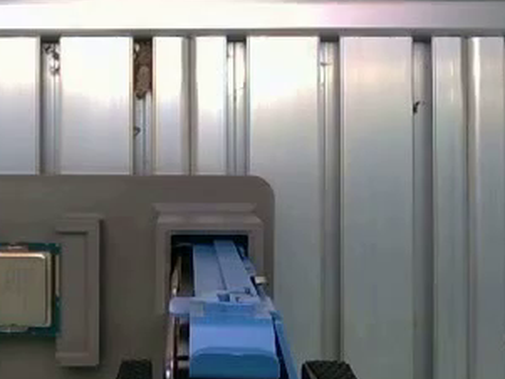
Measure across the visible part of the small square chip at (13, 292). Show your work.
Actual size ≈ 3.5 cm
Opposite edges: (13, 244), (13, 332)
Apparent size = 332 - 244 = 88 px
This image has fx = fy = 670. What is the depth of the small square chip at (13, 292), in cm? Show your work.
Distance from the camera = focal length · actual size / apparent size = 670 · 3.5 / 88 = 26.6 cm
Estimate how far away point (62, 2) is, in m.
0.287
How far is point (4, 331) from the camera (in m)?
0.263
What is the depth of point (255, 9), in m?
0.287
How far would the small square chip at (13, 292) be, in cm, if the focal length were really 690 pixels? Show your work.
Distance from the camera = focal length · actual size / apparent size = 690 · 3.5 / 88 = 27.4 cm
